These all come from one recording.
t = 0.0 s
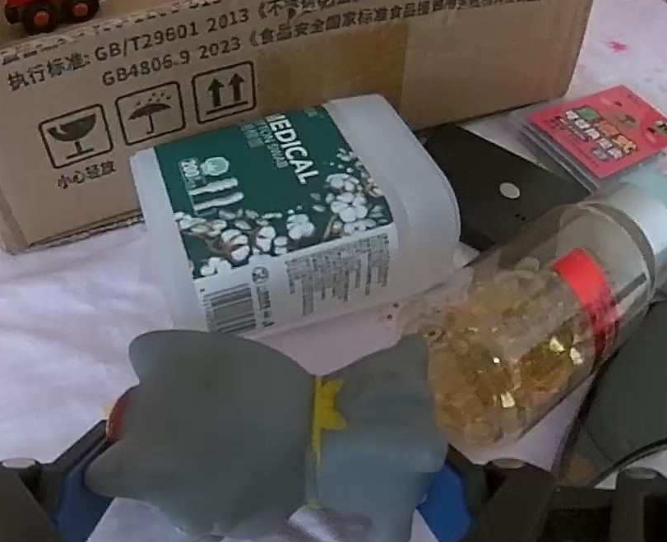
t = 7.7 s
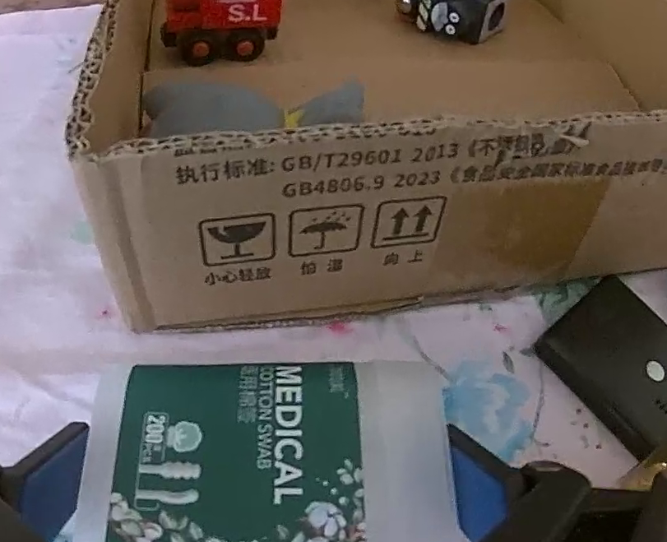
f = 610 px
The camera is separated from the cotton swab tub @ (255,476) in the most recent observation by 4.8 inches.
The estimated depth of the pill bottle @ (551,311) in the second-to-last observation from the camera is 5.6 inches.
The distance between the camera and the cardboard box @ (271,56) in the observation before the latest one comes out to 7.1 inches.
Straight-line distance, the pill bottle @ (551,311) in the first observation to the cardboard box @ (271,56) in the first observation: 4.4 inches.
